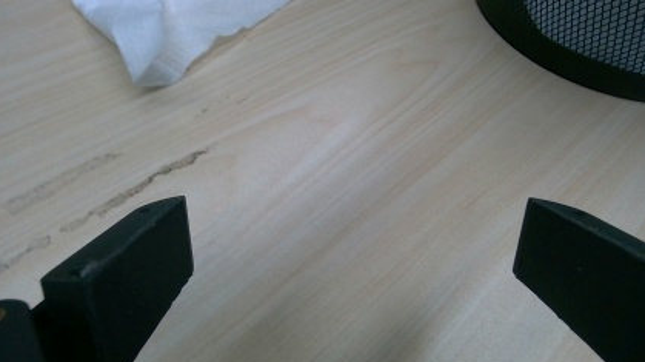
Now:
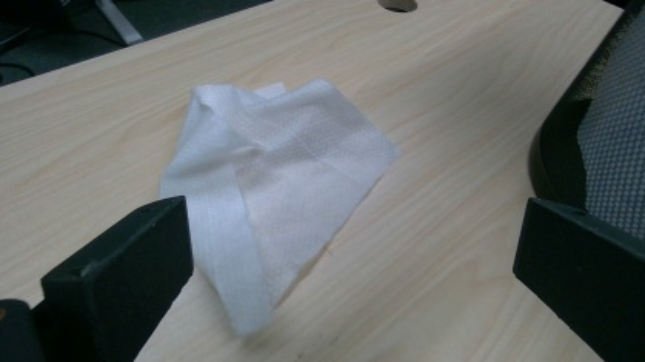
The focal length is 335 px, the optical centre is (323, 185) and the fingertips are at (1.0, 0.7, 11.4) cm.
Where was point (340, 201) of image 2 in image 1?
[266, 1]
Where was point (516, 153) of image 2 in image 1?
out of view
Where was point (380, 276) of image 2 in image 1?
[298, 56]
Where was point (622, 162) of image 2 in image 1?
out of view
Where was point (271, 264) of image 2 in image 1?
[181, 37]
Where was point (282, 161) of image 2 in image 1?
out of view
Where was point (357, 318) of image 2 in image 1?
[268, 85]
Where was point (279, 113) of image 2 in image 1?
out of view
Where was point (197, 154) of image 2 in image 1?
out of view
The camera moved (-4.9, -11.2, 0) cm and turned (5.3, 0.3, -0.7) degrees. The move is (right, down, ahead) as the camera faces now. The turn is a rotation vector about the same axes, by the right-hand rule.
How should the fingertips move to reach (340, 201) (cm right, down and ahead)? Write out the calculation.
Same point in image 1: (266, 1)
Lens distortion: small
Without the rotation = (266, 1) rotated by (-5.3, -0.3, 0.7) degrees = (269, 39)
Parallax in y = 39 - 201 = -162 px
Pixels from centre = 39 - 185 = -146 px
Depth = (focal length · move down - pixels from centre · move ahead) / parallax = (335 · (-11.2) - (-146) · 0) / (-162) = (-3752 - 0) / (-162) = -3752 / (-162) = 23.2 cm
Right of the camera = (x - centre x) · depth / focal length = (340 - 323) · 23.2 / 335 = 1.2 cm
Down from the camera = (y - centre y) · depth / focal length = (201 - 185) · 23.2 / 335 = 1.1 cm
Offset = (right, down, depth) - fingertips = (1.2, 1.1, 23.2) - (1.0, 0.7, 11.4) = (0.2, 0.4, 11.8) cm
If I closed now, would that point be between the fingertips? no
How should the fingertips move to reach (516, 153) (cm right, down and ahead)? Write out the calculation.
Same point in image 1: out of view, so can't triangulate
Depth by eye ≈ 26.9 cm
Right of the camera = (x - centre x) · depth / focal length = (516 - 323) · 26.9 / 335 = 15.5 cm
Down from the camera = (y - centre y) · depth / focal length = (153 - 185) · 26.9 / 335 = -2.6 cm
Offset = (right, down, depth) - fingertips = (15.5, -2.6, 26.9) - (1.0, 0.7, 11.4) = (14.5, -3.3, 15.5) cm
If I closed now, would that point be between the fingertips? no
